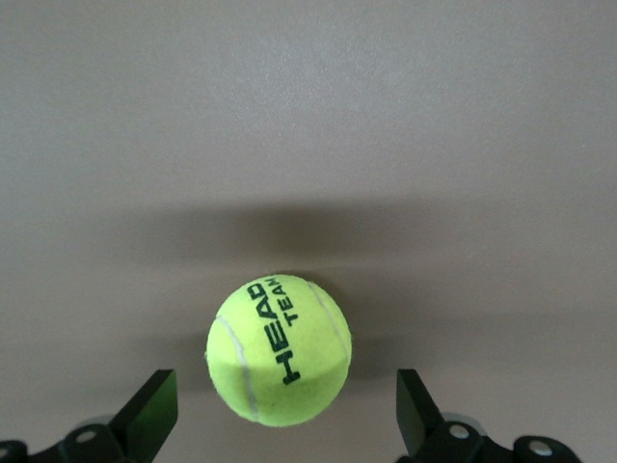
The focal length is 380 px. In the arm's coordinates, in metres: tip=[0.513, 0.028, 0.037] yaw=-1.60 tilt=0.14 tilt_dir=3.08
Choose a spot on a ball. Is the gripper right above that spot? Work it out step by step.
Ball: pixel (279, 349)
Going straight down, the gripper lands at: (288, 377)
Error right in the picture ≈ -0.002 m
Error up in the picture ≈ 0.022 m
Picture right, in the arm's axes = (cos(yaw), sin(yaw)) = (cos(-1.60), sin(-1.60)) = (-0.029, -1.000)
Picture up, in the arm's axes = (-sin(yaw), cos(yaw)) = (1.000, -0.029)
Move = error right * picture right + error up * picture up = -0.002 * (-0.029, -1.000) + 0.022 * (1.000, -0.029) = (0.022, 0.001) m
Goal = tip + move = (0.513, 0.028) + (0.022, 0.001) = (0.535, 0.029) m
Distance to move = sqrt(0.022^2 + 0.001^2) = 0.022 m
Lined up (within 0.02 m)? 0.022 >= 0.02, so no
